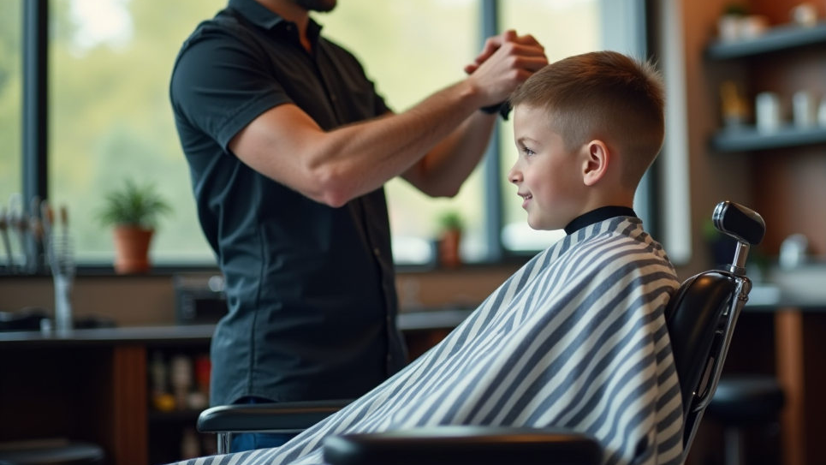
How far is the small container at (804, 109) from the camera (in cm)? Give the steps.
Edges: (803, 90), (805, 128)
Physical size ≈ 17.7 cm
Size in pixels = √((805 − 803)² + (128 − 90)²) = 38 px
Focal length ≈ 1100 px
Depth = focal length × physical size ÷ size in pixels = 1100 × 17.7 ÷ 38 = 512.4 cm
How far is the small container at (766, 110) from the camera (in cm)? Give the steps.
Edges: (767, 91), (769, 132)
Physical size ≈ 19.4 cm
Size in pixels = √((769 − 767)² + (132 − 91)²) = 41 px
Depth = focal length × physical size ÷ size in pixels = 1100 × 19.4 ÷ 41 = 520.5 cm
